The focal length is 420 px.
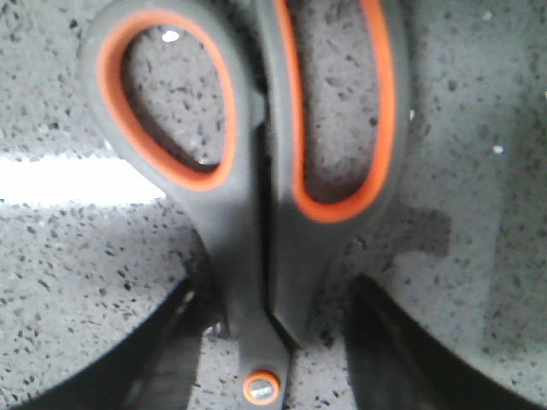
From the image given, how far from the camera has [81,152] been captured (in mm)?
115

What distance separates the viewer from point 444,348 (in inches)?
3.17

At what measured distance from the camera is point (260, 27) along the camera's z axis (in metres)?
0.10

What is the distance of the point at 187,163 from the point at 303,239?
35mm

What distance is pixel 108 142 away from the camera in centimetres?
11.5

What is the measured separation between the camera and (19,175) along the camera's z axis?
0.384 feet

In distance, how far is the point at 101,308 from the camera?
12.9cm

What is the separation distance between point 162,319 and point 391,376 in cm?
5.1

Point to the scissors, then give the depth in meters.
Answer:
(249,214), 0.105 meters

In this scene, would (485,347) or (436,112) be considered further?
(485,347)

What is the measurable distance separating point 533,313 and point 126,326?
0.407ft

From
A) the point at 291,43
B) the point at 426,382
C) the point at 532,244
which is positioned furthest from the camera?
the point at 532,244

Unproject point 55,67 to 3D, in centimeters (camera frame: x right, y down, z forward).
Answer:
(-5.8, -3.3, 11.0)

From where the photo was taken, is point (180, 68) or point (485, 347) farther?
point (485, 347)

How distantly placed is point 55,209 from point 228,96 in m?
0.06

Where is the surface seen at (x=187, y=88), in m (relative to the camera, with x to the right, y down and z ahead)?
(-0.022, -0.027, 0.106)

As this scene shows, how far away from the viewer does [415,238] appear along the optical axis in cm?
11.8

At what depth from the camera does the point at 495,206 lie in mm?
117
